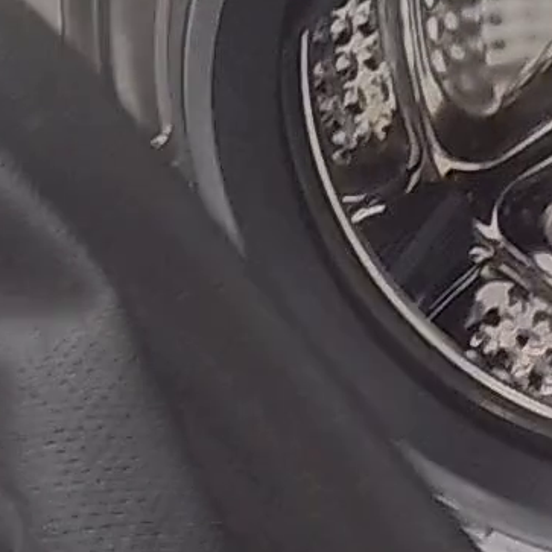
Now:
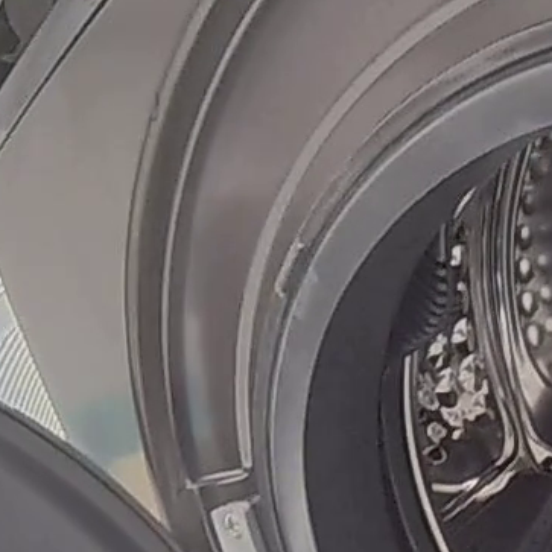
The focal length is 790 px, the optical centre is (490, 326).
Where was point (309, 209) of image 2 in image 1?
out of view
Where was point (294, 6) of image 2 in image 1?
out of view
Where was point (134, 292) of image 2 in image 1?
out of view
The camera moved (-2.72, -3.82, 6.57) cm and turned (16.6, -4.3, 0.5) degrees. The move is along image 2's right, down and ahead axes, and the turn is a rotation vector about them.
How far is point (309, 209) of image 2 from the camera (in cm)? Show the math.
Same point in image 1: out of view, so can't triangulate
Estimated depth ≈ 23.1 cm
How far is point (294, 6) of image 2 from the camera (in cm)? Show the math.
Same point in image 1: out of view, so can't triangulate
Estimated depth ≈ 20.9 cm
